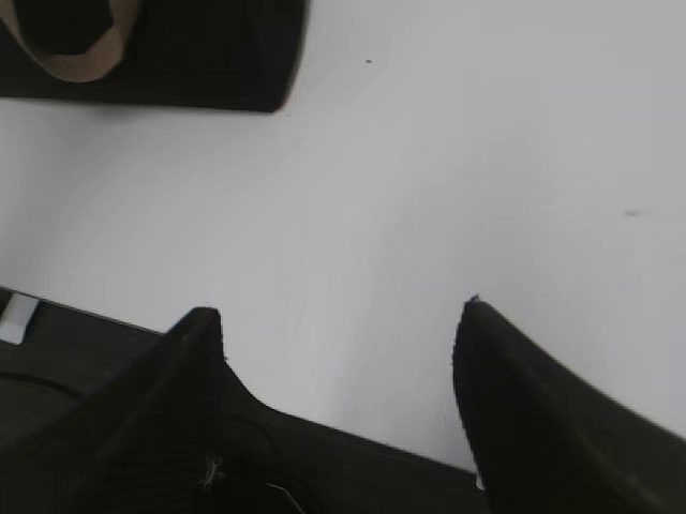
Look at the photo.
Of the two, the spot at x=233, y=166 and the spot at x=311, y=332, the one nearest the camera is the spot at x=311, y=332.
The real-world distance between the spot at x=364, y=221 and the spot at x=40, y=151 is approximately 26.0cm.
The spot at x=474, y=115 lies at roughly 38.6cm from the camera.
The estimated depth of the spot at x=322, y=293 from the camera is 34.6cm.
